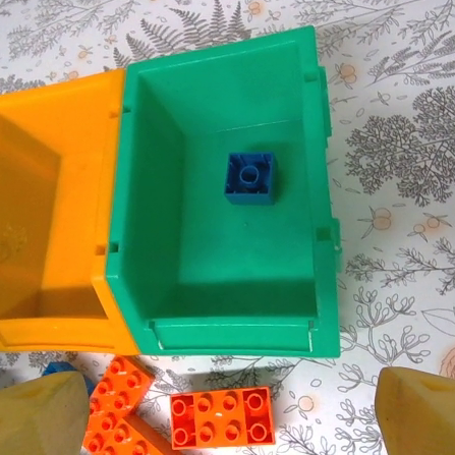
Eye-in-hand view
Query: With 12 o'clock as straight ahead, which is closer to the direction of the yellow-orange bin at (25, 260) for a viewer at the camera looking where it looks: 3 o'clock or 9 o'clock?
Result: 9 o'clock.
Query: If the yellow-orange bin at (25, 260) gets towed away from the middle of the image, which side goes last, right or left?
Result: Right.
